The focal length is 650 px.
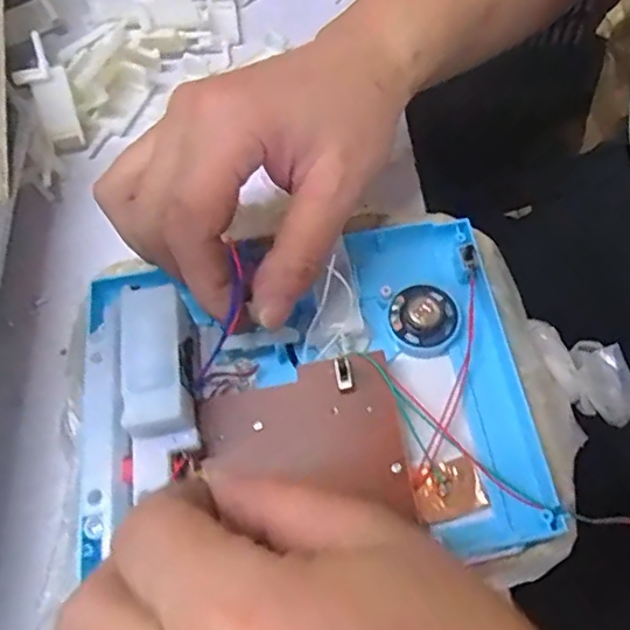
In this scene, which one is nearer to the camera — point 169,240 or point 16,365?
point 169,240

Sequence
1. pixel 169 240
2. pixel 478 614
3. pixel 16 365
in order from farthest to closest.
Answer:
pixel 16 365 → pixel 169 240 → pixel 478 614

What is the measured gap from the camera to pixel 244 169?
222 mm

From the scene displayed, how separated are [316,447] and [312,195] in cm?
9.3

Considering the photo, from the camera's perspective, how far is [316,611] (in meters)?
0.148

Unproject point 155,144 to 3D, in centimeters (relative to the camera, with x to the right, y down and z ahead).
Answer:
(-5.8, -6.4, 24.4)

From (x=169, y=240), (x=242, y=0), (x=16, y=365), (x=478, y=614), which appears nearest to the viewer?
(x=478, y=614)

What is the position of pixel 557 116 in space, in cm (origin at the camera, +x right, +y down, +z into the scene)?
(33.4, -27.5, 84.8)

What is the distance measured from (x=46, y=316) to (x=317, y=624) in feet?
0.731

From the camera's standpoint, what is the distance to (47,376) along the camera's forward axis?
307 millimetres

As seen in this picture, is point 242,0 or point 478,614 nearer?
point 478,614

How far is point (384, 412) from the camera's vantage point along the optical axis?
25.0 cm

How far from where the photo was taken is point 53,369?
30.9 centimetres

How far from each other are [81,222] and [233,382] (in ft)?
0.446

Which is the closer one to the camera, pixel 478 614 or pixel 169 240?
pixel 478 614

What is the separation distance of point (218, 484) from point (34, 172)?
0.735ft

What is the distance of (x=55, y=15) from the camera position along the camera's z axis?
1.309 feet

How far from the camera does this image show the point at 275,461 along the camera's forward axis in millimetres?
248

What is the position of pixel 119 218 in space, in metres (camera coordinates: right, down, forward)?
(-0.073, -0.038, 0.256)

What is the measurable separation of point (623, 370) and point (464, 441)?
0.067 meters

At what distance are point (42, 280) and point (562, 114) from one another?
2.451ft

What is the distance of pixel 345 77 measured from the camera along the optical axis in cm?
23.4

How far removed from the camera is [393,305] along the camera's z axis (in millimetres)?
272
